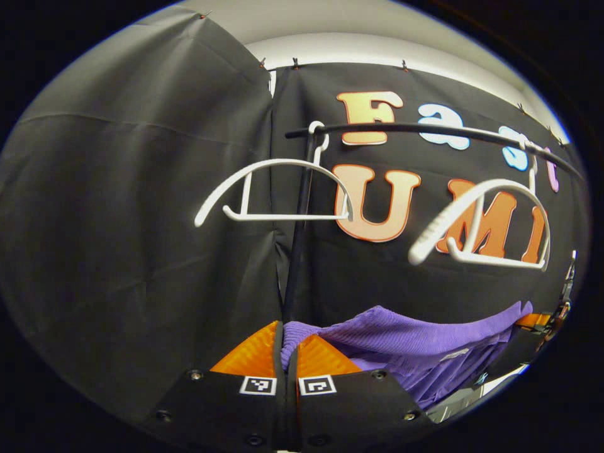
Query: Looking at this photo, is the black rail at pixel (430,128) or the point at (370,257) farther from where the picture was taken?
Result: point at (370,257)
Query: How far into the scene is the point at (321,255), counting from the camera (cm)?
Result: 88
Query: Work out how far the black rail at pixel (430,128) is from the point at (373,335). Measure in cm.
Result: 28
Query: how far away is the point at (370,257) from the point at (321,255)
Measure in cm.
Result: 22
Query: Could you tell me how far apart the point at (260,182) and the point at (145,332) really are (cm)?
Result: 70
